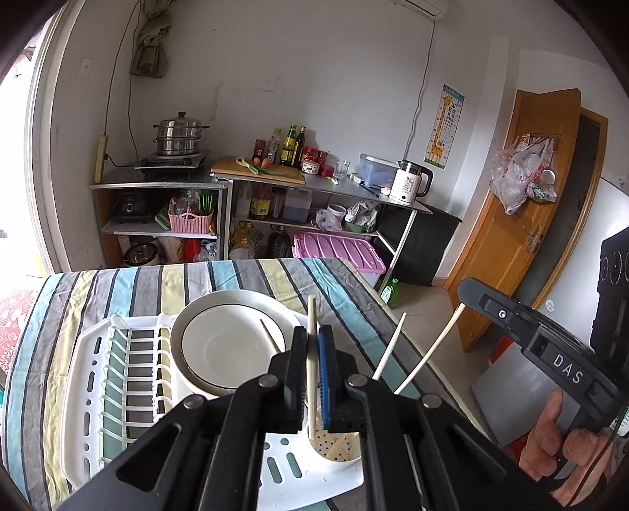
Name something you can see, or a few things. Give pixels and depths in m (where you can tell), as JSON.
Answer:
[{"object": "white dish rack", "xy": [91, 397]}, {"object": "pink-lidded bin", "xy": [338, 252]}, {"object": "wooden door", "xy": [527, 220]}, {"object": "steamer pot", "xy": [179, 136], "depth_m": 0.906}, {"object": "striped tablecloth", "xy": [244, 275], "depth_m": 0.461}, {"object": "kettle", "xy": [411, 183], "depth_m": 1.159}]

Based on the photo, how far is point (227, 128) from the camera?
120.3 cm

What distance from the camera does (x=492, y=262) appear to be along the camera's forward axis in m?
1.37

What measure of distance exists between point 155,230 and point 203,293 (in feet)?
2.92

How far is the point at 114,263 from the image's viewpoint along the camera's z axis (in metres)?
1.07

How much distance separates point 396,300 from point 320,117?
54.14 inches

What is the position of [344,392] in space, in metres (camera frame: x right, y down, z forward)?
(0.012, 0.043, 0.077)

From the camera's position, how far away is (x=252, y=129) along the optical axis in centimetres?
124.2

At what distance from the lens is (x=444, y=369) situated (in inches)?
48.54

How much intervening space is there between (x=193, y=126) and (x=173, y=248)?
721 millimetres

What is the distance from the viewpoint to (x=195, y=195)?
102.9cm

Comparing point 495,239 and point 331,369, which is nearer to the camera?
point 331,369

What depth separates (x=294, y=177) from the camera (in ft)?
3.52

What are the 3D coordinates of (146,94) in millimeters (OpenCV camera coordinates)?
(-986, -1055, 894)

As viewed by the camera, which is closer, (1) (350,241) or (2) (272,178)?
(2) (272,178)

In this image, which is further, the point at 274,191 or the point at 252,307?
the point at 274,191

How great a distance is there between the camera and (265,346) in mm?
278

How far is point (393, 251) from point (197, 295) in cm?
129.3
